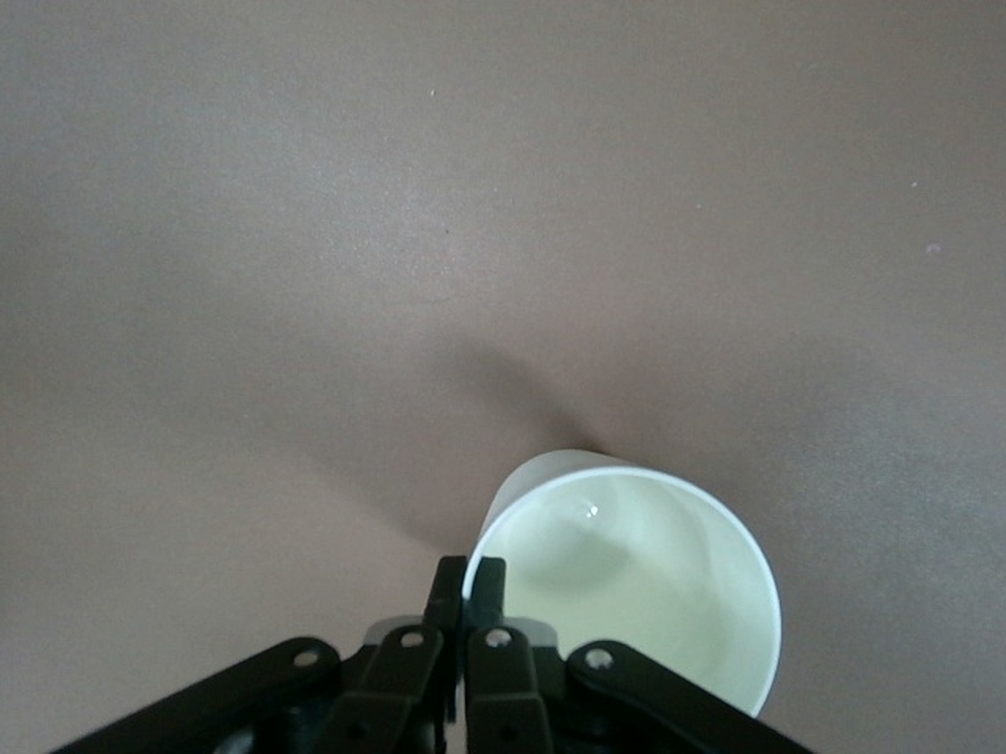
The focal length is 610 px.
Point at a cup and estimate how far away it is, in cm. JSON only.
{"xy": [616, 549], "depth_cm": 21.0}
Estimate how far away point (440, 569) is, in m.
0.154
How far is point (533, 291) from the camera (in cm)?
21.3
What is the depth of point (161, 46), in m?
0.214
